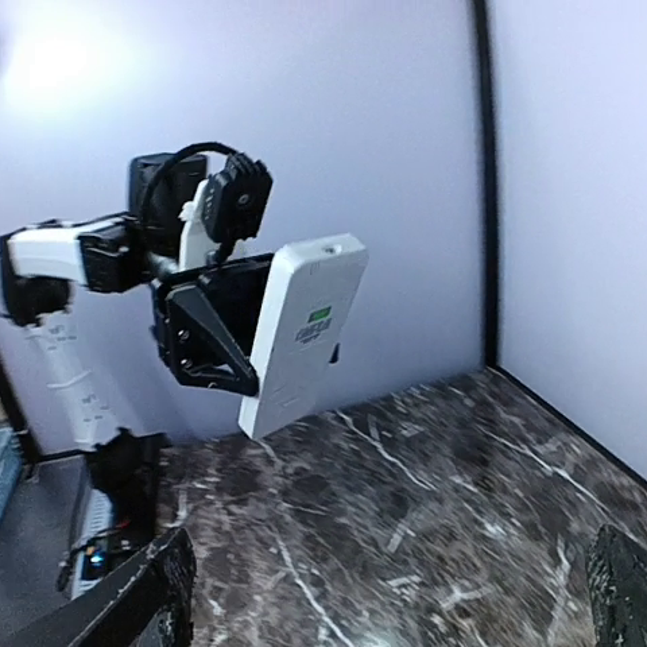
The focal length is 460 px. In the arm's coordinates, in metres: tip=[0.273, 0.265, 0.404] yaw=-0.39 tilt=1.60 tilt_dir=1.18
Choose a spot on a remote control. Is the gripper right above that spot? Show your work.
Remote control: at (301, 352)
Where the gripper would land: below the picture
Error right in the picture ≈ -0.054 m
Error up in the picture ≈ 0.173 m
Picture right, in the arm's axes = (cos(yaw), sin(yaw)) = (cos(-0.39), sin(-0.39)) = (0.925, -0.380)
Picture up, in the arm's axes = (-sin(yaw), cos(yaw)) = (0.380, 0.925)
Move = error right × picture right + error up × picture up = -0.054 × (0.925, -0.380) + 0.173 × (0.380, 0.925) = (0.016, 0.181) m
Target = tip + move = (0.273, 0.265) + (0.016, 0.181) = (0.289, 0.446) m
Length of the move = √(0.016² + 0.181²) = 0.182 m
Lined up (within 0.02 m)? 0.182 ≥ 0.02, so no
